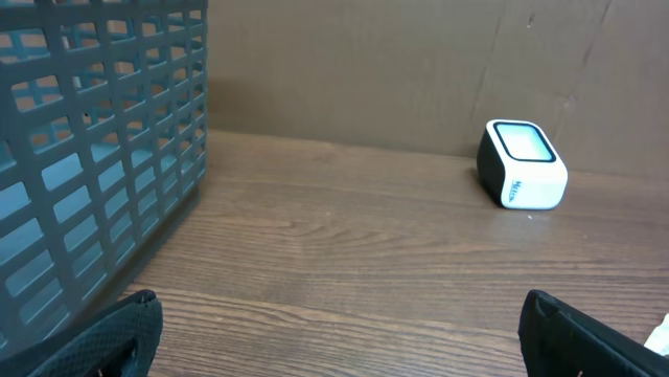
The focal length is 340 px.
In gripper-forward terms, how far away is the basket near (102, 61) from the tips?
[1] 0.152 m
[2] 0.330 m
[1] 0.152 m
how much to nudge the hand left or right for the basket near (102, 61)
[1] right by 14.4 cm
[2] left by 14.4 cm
[2] left by 14.4 cm
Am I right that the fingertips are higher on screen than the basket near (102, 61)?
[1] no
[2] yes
[1] no
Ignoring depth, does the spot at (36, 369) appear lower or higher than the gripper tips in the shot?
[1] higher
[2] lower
[2] lower
